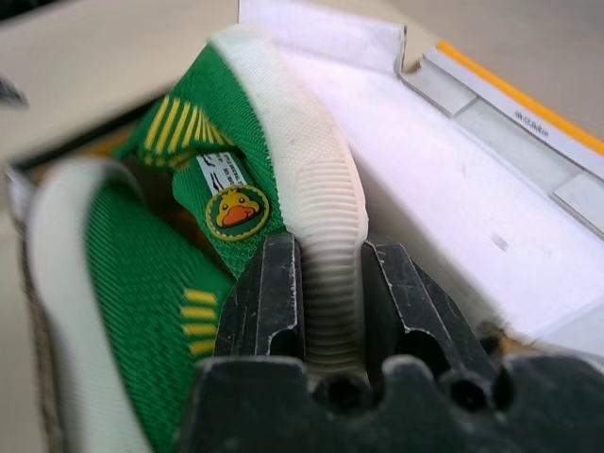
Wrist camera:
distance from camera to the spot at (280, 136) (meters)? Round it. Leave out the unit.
0.11

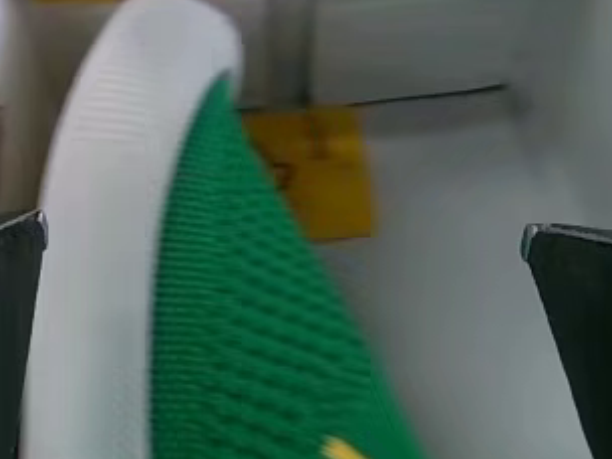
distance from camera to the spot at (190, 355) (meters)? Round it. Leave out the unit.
0.14

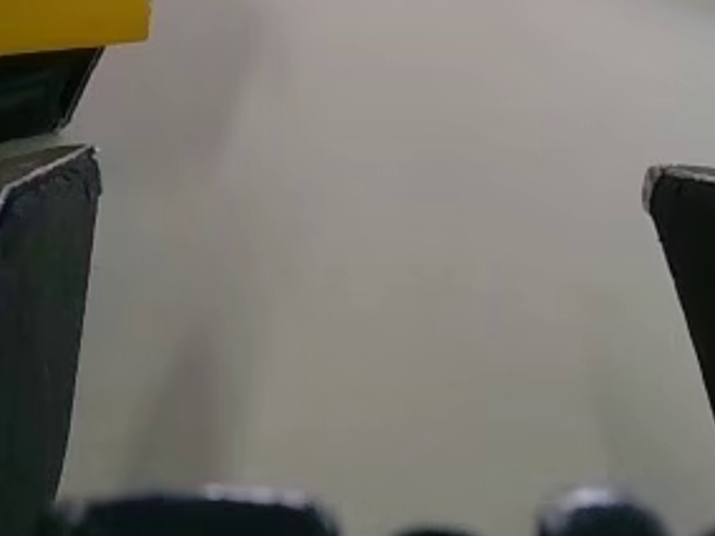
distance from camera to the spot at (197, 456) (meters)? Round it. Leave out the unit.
0.13

